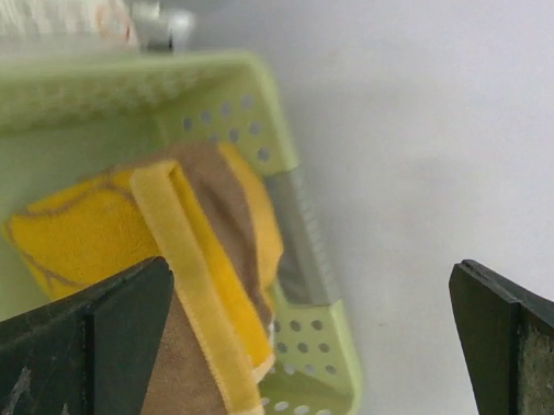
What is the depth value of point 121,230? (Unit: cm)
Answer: Roughly 19.9 cm.
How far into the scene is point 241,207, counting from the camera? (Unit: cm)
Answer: Roughly 24.0 cm.
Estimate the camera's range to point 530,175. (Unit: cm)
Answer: Roughly 20.3 cm.
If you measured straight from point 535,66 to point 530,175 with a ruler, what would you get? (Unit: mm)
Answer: Roughly 48 mm.
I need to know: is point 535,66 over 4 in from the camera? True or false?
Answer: True.
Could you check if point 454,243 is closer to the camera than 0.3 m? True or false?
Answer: True.
